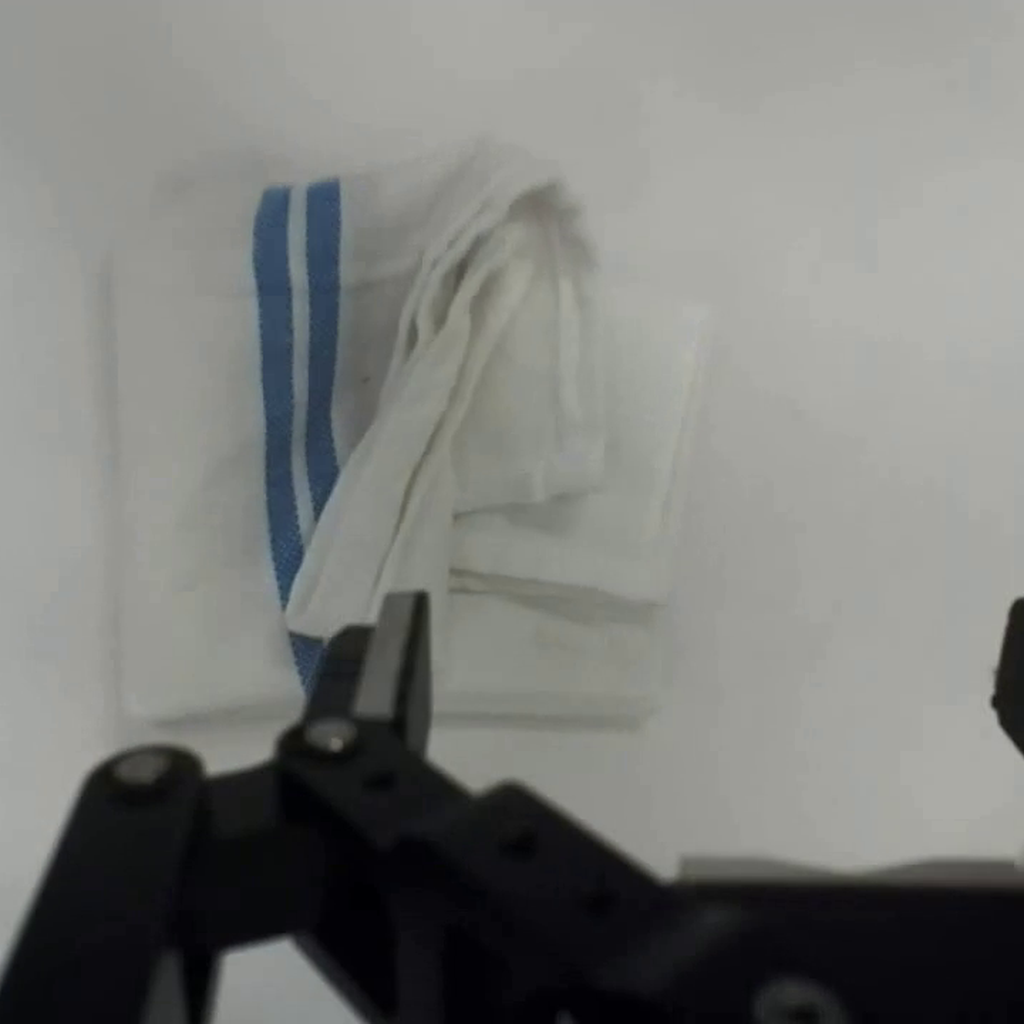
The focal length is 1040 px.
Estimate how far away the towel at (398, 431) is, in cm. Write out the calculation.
Real span ≈ 18.7 cm
Edge pixels: (116, 430), (686, 433)
Apparent span = √((686 - 116)² + (433 - 430)²) = 570 px
Depth = focal length · real span / apparent span = 1040 · 18.7 / 570 = 34.1 cm
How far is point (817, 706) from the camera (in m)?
0.393
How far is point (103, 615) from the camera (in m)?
0.325
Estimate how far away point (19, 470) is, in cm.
31.3
